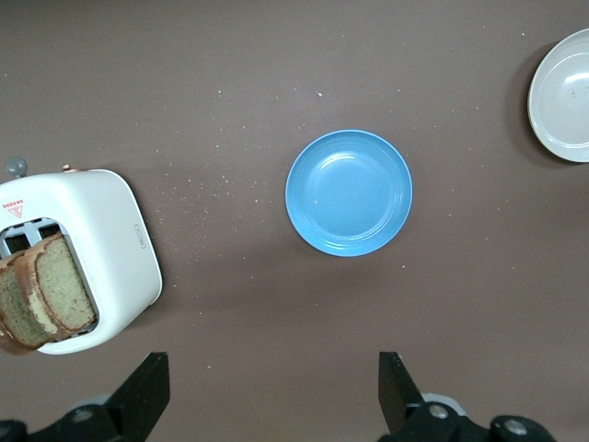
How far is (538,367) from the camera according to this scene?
637 millimetres

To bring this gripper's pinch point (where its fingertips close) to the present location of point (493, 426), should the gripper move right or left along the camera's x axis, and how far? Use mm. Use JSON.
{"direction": "right", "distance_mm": 64}

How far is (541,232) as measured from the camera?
0.597m

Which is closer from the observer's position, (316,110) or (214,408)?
(316,110)

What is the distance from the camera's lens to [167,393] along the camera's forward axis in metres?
0.148

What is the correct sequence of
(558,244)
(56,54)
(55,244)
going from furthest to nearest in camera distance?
(558,244) → (56,54) → (55,244)

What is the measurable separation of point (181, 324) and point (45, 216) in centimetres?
28.2

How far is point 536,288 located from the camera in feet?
2.012

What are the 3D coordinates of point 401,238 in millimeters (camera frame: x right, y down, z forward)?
(173, 23, 594)

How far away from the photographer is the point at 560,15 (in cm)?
54.0

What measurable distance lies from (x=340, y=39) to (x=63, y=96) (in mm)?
431

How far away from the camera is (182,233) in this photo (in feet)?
1.909

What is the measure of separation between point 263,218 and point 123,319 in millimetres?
249

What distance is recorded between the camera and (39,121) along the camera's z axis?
1.793ft

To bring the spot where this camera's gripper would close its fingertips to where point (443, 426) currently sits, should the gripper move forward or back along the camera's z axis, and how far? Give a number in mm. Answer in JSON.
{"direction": "back", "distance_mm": 68}

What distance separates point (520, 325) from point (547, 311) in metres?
0.052

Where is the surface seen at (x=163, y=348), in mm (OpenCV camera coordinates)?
(-232, 214, 615)

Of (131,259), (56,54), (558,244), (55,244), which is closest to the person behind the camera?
(55,244)

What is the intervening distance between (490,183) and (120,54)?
0.617 m

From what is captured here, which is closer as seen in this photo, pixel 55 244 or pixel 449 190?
pixel 55 244

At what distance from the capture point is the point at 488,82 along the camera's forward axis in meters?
0.555

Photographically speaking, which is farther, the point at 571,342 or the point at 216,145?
the point at 571,342

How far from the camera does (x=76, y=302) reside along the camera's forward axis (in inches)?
16.15

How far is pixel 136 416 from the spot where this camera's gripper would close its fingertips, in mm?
62

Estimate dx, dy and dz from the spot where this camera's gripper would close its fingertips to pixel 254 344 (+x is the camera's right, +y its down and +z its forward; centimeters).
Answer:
(-6.4, 14.6, 45.3)

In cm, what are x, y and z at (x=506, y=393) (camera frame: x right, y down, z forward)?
(38.1, 30.8, 64.4)

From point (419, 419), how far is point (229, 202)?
19.88 inches
